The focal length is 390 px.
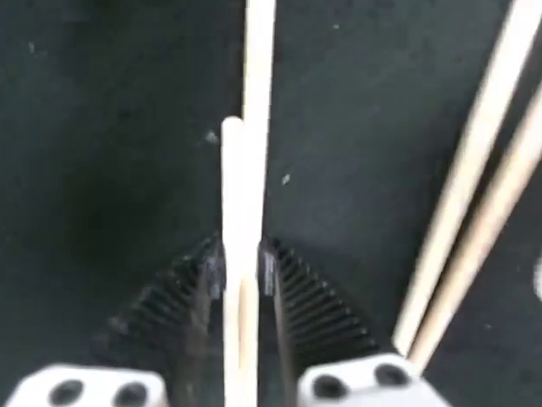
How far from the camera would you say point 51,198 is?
0.122 metres

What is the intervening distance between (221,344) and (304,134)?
0.269 feet

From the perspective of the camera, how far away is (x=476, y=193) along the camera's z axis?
0.401 ft

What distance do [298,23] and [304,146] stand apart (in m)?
0.033

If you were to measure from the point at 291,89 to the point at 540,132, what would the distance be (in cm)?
7.0

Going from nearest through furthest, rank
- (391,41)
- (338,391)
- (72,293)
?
(338,391)
(391,41)
(72,293)

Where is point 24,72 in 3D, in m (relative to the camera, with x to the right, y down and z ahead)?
(-0.066, -0.035, 0.105)

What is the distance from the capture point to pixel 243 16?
3.93 inches

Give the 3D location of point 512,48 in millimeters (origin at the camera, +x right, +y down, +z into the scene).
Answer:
(63, -40, 103)

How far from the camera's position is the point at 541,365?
0.509ft

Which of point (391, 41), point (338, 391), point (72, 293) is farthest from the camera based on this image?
point (72, 293)

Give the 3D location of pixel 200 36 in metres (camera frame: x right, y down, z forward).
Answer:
(-0.018, -0.043, 0.101)

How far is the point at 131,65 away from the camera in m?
0.104

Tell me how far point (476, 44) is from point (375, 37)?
0.027 m

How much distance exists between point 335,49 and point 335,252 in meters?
0.064

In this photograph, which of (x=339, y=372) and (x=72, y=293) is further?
(x=72, y=293)

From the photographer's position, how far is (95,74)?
4.13 inches

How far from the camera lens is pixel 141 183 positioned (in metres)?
0.119

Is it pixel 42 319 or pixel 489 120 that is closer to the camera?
pixel 489 120

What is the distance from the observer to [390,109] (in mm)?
111

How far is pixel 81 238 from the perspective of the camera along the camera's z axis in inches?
5.04

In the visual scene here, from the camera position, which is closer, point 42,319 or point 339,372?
point 339,372

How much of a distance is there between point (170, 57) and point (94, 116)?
0.028 meters
